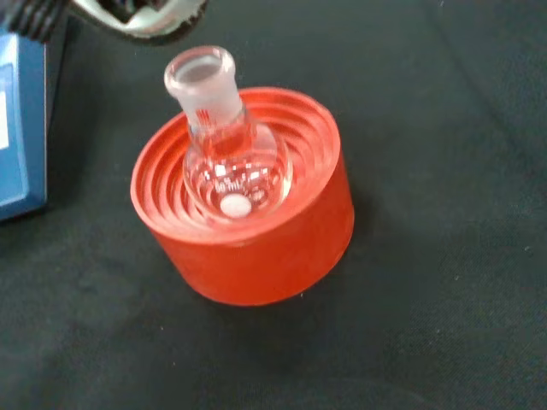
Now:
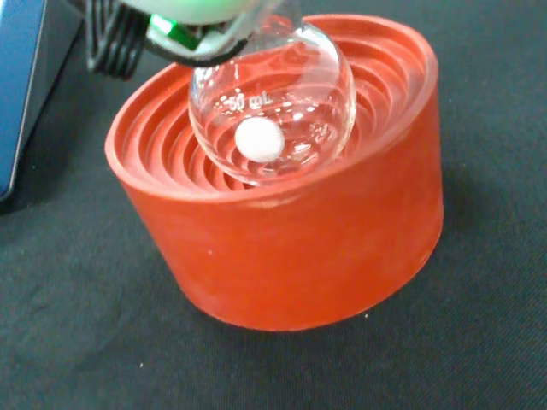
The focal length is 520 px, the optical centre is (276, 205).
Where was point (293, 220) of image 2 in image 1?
[253, 251]
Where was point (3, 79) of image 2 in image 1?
[27, 107]
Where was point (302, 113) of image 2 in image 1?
[258, 176]
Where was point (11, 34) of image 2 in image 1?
[26, 65]
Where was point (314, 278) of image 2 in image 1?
[267, 278]
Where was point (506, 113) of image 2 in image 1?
[403, 142]
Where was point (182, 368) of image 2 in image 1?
[188, 330]
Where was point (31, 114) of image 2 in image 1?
[46, 126]
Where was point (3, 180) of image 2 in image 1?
[38, 193]
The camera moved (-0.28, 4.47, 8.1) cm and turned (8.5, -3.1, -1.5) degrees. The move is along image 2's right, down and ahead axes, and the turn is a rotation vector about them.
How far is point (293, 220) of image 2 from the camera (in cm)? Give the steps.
Same point in image 1: (253, 251)
Lens distortion: small
With the camera's turn undone = (253, 251) rotated by (-8.5, 3.1, 1.5) degrees = (279, 330)
Disparity in y = 330 - 220 = 110 px
Pixels from centre = 330 - 205 = 125 px
Depth = (focal length * move down - pixels from centre * move ahead) / disparity = (520 * 4.47 - 125 * 8.1) / 110 = (2324.4 - 1012.5) / 110 = 1311.9 / 110 = 11.9 cm
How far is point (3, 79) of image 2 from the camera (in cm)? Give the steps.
Same point in image 1: (27, 107)
Lens distortion: small
With the camera's turn undone = (27, 107) rotated by (-8.5, 3.1, 1.5) degrees = (66, 181)
Disparity in y = 181 - 79 = 102 px
Pixels from centre = 181 - 205 = -24 px
Depth = (focal length * move down - pixels from centre * move ahead) / disparity = (520 * 4.47 - (-24) * 8.1) / 102 = (2324.4 - (-194.4)) / 102 = 2518.8 / 102 = 24.7 cm
